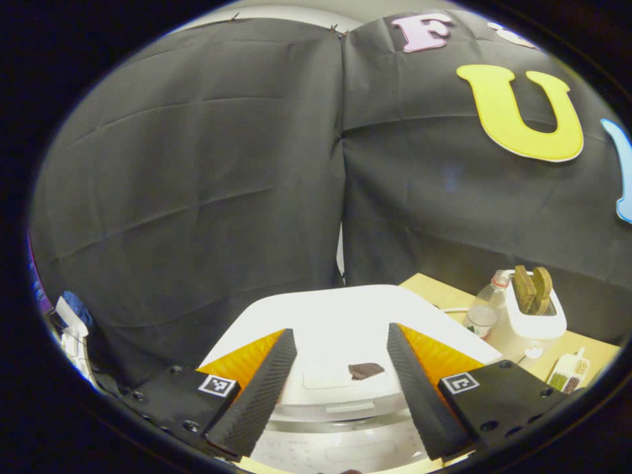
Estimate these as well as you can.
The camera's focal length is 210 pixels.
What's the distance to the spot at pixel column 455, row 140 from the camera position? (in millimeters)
331 millimeters
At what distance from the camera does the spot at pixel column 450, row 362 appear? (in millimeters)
74 millimeters
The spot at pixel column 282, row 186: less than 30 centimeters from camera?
No
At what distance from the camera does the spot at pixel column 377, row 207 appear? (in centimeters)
57.0 centimeters
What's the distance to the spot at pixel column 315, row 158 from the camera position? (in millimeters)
541 millimeters
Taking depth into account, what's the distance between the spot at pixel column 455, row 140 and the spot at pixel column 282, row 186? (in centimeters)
43.9 centimeters
